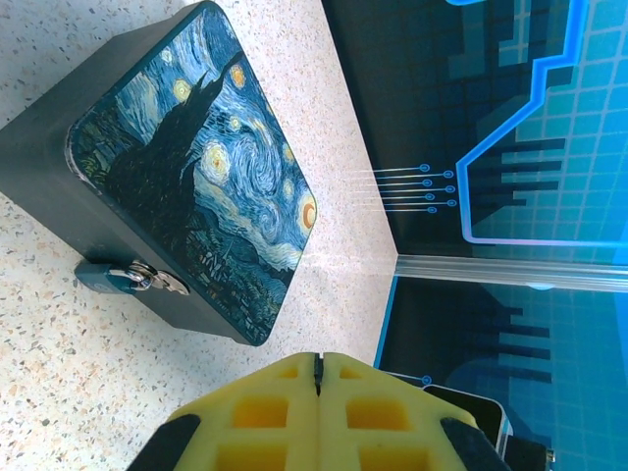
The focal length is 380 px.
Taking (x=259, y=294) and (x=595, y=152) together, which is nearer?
(x=259, y=294)

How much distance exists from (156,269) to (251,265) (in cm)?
6.3

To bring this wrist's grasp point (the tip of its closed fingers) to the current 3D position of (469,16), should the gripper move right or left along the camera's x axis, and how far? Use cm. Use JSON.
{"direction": "right", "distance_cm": 19.3}

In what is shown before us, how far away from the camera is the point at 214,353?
0.32m

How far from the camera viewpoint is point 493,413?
0.592ft

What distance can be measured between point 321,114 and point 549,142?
356 millimetres

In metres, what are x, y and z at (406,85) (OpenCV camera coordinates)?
(0.139, -0.223, 0.569)

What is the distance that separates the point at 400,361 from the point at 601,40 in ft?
2.00

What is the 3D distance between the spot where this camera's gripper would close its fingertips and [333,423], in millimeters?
33

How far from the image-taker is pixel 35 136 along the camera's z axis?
14.9 cm

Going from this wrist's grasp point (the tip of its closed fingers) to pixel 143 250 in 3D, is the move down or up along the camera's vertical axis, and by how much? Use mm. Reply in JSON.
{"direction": "up", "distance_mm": 27}

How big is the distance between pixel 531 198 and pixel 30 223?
27.91 inches

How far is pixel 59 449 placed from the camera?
0.21 metres

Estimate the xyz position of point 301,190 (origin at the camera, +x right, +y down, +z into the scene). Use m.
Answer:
(-0.009, -0.034, 0.294)

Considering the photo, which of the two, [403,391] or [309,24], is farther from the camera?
[309,24]

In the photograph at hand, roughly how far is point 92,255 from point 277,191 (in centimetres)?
11.8

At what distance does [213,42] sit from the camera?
202 mm

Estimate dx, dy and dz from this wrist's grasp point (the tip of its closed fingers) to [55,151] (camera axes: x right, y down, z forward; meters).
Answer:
(-0.096, -0.065, 0.045)

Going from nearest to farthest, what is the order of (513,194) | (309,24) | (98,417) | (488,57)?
(98,417), (309,24), (488,57), (513,194)

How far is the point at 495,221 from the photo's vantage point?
732mm

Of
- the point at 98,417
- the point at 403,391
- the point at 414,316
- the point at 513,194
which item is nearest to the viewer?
the point at 403,391

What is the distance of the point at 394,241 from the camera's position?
87.3 centimetres

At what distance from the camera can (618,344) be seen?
0.66 meters

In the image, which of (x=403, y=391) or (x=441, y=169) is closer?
(x=403, y=391)

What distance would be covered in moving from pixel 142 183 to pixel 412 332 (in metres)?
0.74

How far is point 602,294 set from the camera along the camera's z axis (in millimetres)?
719

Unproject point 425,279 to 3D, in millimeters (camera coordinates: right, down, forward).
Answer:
(256, 101, 876)
